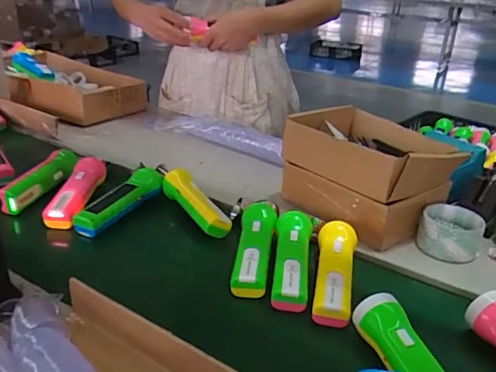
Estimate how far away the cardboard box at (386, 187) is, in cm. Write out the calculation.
Opposite edges: (285, 120), (448, 195)
Physical size: about 28.8 cm
Size in pixels = sqrt((448 - 285)^2 + (195 - 120)^2) = 179 px
Focal length: about 470 px
Depth = focal length * physical size / size in pixels = 470 * 28.8 / 179 = 75.6 cm
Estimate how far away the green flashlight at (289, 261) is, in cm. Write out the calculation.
Opposite edges: (295, 210), (288, 312)
Physical size: about 13.2 cm
Size in pixels = sqrt((295 - 288)^2 + (312 - 210)^2) = 102 px
Depth = focal length * physical size / size in pixels = 470 * 13.2 / 102 = 60.8 cm
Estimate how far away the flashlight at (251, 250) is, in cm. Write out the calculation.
Opposite edges: (262, 201), (246, 298)
Physical size: about 13.4 cm
Size in pixels = sqrt((262 - 246)^2 + (298 - 201)^2) = 98 px
Depth = focal length * physical size / size in pixels = 470 * 13.4 / 98 = 64.3 cm
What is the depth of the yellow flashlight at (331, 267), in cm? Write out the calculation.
Opposite edges: (339, 220), (330, 326)
Physical size: about 13.5 cm
Size in pixels = sqrt((339 - 330)^2 + (326 - 220)^2) = 106 px
Depth = focal length * physical size / size in pixels = 470 * 13.5 / 106 = 59.9 cm
